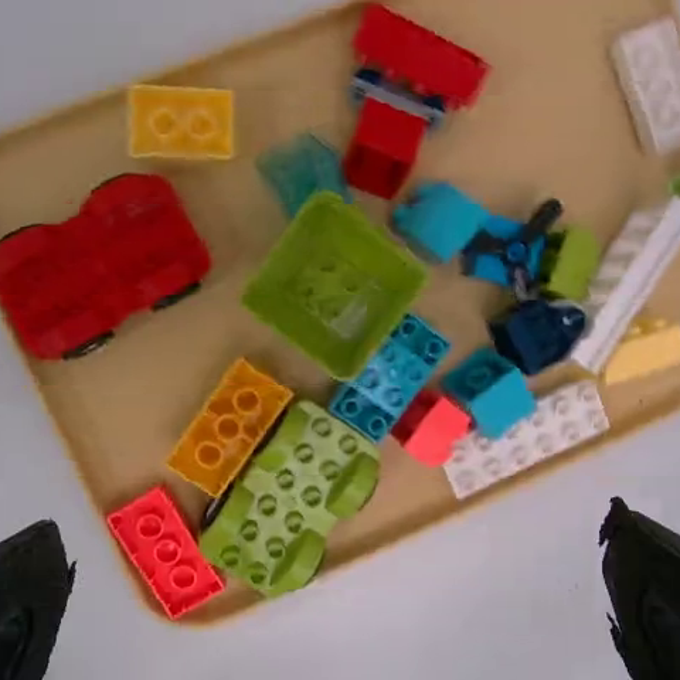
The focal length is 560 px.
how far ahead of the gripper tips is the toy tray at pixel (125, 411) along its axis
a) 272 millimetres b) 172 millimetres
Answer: b)
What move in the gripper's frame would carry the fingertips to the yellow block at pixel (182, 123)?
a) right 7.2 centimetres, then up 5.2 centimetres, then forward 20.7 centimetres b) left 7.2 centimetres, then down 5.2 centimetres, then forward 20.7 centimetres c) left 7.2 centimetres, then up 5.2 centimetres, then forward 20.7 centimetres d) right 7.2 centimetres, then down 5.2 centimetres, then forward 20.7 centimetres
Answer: c)
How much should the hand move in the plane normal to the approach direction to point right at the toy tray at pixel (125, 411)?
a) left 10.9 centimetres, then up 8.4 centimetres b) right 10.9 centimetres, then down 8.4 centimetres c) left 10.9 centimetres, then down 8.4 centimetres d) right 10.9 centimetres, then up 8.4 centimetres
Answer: c)
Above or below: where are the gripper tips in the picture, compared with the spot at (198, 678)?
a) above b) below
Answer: a)
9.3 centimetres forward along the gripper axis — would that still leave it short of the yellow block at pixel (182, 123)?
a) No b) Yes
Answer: b)
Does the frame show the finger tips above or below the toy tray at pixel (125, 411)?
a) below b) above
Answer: a)
